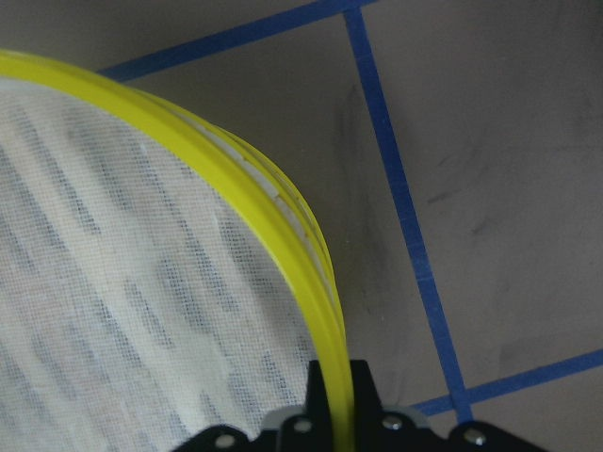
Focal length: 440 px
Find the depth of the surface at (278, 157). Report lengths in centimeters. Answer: 25
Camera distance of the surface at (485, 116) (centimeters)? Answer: 24
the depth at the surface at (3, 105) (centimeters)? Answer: 15
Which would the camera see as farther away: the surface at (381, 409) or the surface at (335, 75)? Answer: surface at (335, 75)
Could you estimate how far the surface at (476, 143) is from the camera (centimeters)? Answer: 25
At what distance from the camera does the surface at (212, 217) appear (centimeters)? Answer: 15
